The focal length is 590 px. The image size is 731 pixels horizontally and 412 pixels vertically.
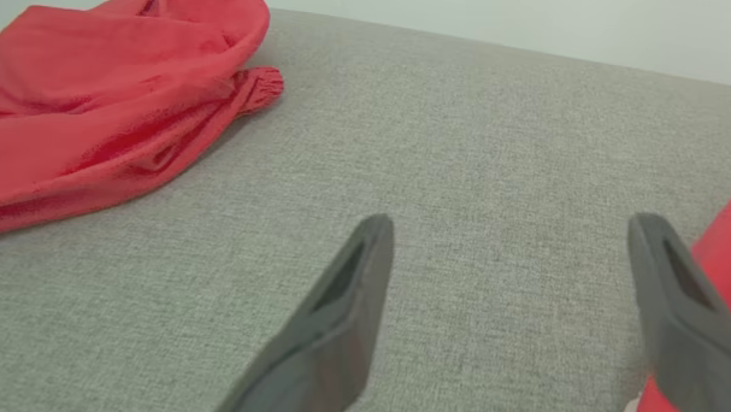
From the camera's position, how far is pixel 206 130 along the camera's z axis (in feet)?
1.00

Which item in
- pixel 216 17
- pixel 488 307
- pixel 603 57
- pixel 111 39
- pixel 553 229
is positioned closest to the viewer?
pixel 488 307

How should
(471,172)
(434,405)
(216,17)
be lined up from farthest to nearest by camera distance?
1. (216,17)
2. (471,172)
3. (434,405)

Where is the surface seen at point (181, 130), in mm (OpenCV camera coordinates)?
(-81, -34, 292)

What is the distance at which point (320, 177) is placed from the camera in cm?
29.3

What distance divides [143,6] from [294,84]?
0.10 meters

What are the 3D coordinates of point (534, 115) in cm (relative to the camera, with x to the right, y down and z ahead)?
(10.2, -5.6, 34.6)

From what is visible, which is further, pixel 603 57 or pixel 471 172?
pixel 603 57

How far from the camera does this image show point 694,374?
7.0 cm

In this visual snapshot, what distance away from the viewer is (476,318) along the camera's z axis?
22.2cm

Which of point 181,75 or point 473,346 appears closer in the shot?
point 473,346

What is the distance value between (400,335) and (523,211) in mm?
92

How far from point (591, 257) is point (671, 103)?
0.20 m

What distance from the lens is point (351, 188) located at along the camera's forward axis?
0.939 feet

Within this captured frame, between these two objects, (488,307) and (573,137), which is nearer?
(488,307)

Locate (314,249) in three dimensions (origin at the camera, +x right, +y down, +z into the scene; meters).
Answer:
(-0.020, 0.018, 0.254)

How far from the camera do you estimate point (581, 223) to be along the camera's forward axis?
26.1 centimetres

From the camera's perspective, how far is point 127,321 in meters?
0.23

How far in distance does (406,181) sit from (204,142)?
0.10 metres

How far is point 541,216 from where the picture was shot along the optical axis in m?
0.27

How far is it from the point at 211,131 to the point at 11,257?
9.6 centimetres

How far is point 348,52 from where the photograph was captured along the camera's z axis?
430mm

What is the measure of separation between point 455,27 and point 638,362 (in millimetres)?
520
